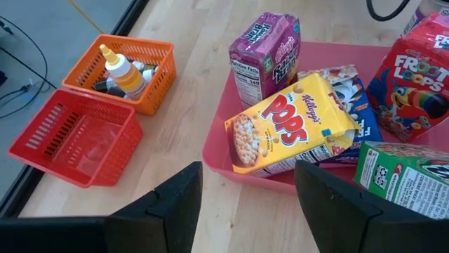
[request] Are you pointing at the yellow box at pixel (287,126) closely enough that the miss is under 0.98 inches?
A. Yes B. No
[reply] B. No
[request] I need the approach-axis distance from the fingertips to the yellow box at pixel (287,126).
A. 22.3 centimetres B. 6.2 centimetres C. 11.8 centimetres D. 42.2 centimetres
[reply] C. 11.8 centimetres
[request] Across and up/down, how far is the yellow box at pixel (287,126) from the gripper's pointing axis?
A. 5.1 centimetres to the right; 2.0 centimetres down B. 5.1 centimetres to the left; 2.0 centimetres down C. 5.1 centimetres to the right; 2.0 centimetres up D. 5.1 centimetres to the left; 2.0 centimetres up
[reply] A. 5.1 centimetres to the right; 2.0 centimetres down
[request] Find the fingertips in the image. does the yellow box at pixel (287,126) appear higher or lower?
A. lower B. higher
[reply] B. higher
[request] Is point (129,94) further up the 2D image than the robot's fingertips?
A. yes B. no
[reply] A. yes
